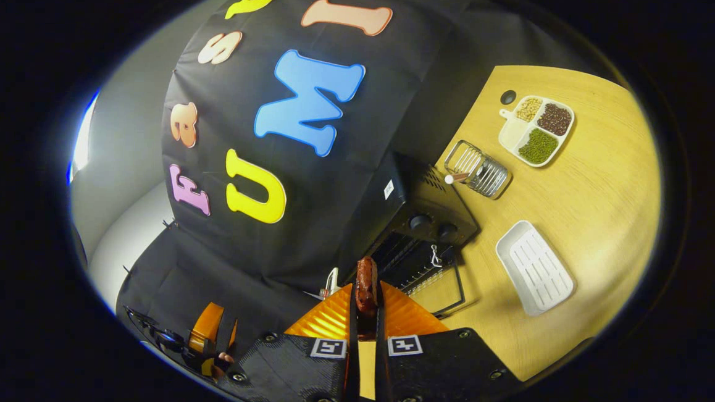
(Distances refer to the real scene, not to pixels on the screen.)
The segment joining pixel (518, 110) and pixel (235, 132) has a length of 851 mm.
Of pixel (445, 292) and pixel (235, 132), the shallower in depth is pixel (445, 292).
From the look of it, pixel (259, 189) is 707 mm from the camera.
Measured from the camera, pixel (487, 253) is 300 mm away.
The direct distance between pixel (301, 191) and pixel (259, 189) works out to 183 mm.
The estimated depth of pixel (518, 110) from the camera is 264 mm.
